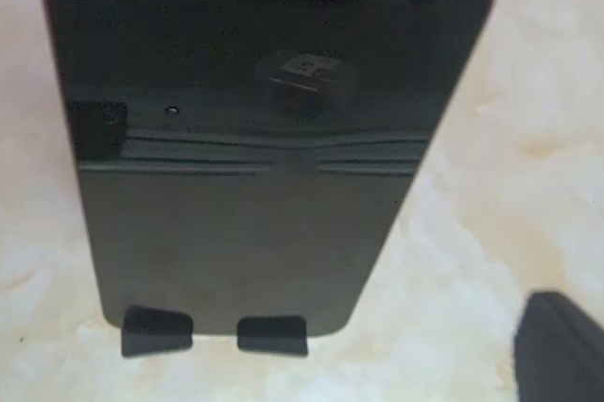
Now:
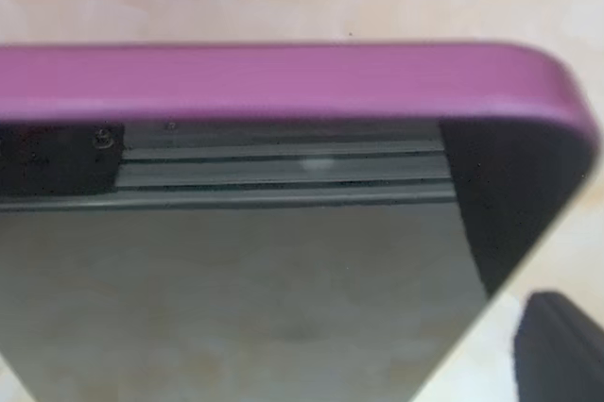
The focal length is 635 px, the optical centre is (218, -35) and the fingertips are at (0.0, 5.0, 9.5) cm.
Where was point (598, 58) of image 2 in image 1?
[551, 37]
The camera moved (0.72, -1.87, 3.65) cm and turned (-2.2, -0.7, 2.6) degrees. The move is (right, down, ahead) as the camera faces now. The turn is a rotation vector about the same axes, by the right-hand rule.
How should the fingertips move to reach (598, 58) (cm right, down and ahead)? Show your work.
Same point in image 1: (551, 37)
Lens distortion: small
Without the rotation = (551, 37) rotated by (2.2, 0.7, -2.6) degrees = (562, -3)
Disparity in y = -3 - 58 = -61 px
Pixels from centre = -3 - (-35) = 32 px
Depth = (focal length * move down - pixels from centre * move ahead) / disparity = (635 * (-1.87) - 32 * 3.65) / (-61) = (-1187.45 - 116.8) / (-61) = -1304.25 / (-61) = 21.4 cm
Right of the camera ~ 12.8 cm
Down from the camera ~ 3.0 cm
Offset = (right, down, depth) - fingertips = (12.8, 3.0, 21.4) - (0.0, 5.0, 9.5) = (12.8, -2.0, 11.9) cm
Between the fingers? no
